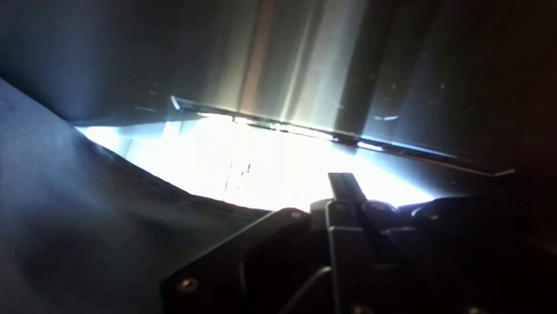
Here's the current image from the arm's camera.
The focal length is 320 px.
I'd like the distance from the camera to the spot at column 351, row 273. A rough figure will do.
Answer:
0.08 m
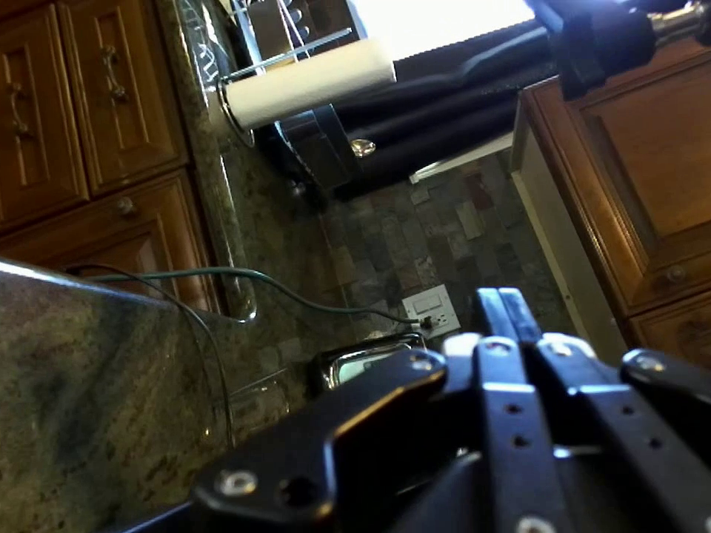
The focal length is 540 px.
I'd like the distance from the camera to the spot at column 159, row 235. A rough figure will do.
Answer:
0.80 m
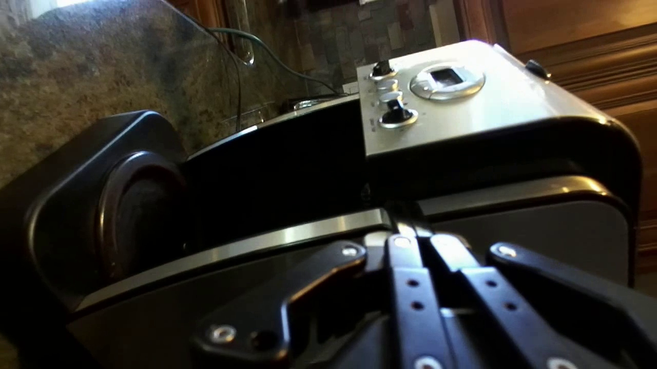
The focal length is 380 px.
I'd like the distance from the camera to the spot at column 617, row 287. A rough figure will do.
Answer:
0.10 m
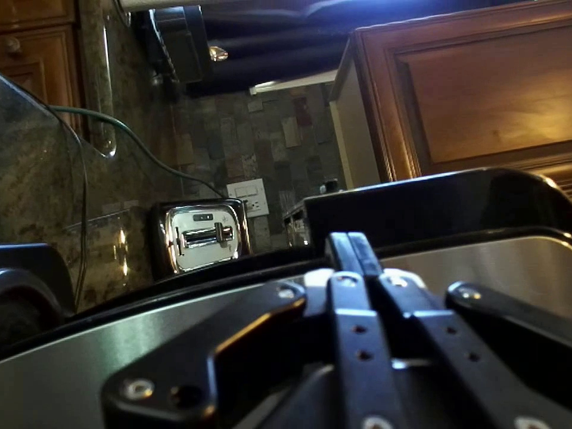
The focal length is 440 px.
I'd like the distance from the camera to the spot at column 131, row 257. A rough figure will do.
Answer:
0.67 m
